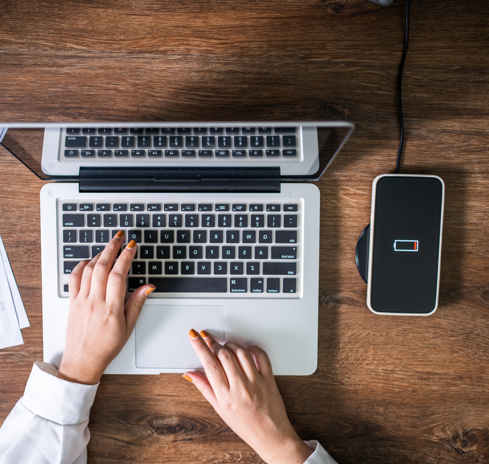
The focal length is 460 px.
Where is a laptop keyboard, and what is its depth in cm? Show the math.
Pixel: (191, 243)
Edge pixels: (60, 233), (300, 253)
Size in pixels = sqrt((300 - 60)**2 + (253 - 233)**2) = 241 px
True size ~ 27.7 cm
Depth = focal length * true size / size in pixels = 460 * 27.7 / 241 = 52.9 cm
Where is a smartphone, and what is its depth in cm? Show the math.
Pixel: (405, 244)
Edge pixels: (401, 314), (409, 174)
Size in pixels = sqrt((409 - 401)**2 + (314 - 174)**2) = 140 px
True size ~ 16.2 cm
Depth = focal length * true size / size in pixels = 460 * 16.2 / 140 = 53.2 cm
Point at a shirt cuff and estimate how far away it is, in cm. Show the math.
Pixel: (57, 396)
Edge pixels: (27, 382), (88, 411)
Size in pixels = sqrt((88 - 27)**2 + (411 - 382)**2) = 68 px
True size ~ 7.6 cm
Depth = focal length * true size / size in pixels = 460 * 7.6 / 68 = 51.4 cm
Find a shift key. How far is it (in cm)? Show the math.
Pixel: (280, 269)
Edge pixels: (263, 269), (296, 269)
Size in pixels = 296 - 263 = 33 px
True size ~ 3.8 cm
Depth = focal length * true size / size in pixels = 460 * 3.8 / 33 = 53.0 cm
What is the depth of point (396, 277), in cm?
53.0
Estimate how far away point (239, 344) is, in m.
0.530
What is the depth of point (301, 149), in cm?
50.7
